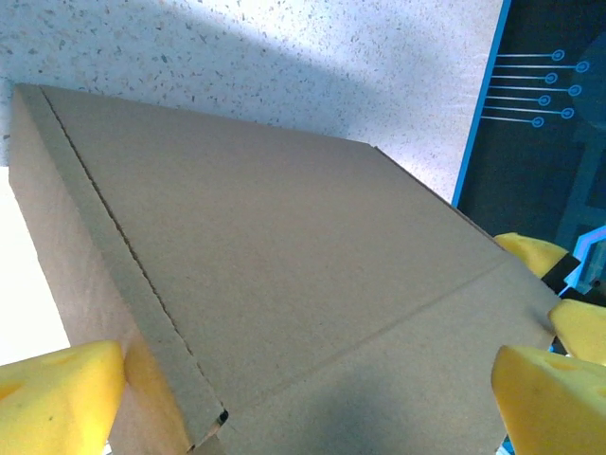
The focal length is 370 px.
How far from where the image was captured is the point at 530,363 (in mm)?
78

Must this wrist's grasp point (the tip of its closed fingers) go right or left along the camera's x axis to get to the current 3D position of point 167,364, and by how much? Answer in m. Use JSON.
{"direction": "left", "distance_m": 0.034}

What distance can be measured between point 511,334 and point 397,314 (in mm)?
77

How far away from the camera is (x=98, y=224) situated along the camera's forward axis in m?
0.114

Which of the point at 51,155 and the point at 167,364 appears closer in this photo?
the point at 167,364

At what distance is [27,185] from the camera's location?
6.13 inches

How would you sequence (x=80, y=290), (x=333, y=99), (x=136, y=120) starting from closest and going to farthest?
1. (x=80, y=290)
2. (x=136, y=120)
3. (x=333, y=99)

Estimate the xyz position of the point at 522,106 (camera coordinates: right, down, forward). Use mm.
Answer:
(392, -215, 653)

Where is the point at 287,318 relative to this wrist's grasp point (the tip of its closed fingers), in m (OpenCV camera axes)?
(-0.006, -0.005, 0.025)

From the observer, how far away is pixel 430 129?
0.525 m

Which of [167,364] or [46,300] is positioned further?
[46,300]

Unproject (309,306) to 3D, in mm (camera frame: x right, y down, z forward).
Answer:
(2, 27, 128)

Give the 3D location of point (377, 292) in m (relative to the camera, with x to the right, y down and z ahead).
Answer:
(0.031, 0.027, 0.154)

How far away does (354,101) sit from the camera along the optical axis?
1.227 feet

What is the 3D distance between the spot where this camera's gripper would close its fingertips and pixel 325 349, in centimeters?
2.2

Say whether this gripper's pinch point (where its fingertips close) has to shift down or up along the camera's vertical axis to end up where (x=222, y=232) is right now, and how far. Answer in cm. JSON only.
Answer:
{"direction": "up", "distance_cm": 3.2}

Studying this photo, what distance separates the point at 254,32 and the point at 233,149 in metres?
0.111

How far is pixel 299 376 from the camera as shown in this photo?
3.99 inches

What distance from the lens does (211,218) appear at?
5.64 inches

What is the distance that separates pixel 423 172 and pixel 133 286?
20.11 inches

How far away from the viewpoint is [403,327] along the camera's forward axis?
0.468 ft

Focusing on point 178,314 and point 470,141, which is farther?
point 470,141

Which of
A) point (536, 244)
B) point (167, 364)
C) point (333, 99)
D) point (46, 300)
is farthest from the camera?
point (333, 99)

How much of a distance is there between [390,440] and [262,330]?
46 mm

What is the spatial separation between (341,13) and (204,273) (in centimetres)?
29.7

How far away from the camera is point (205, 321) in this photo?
10.3 cm

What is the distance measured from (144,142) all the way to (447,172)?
0.557 meters
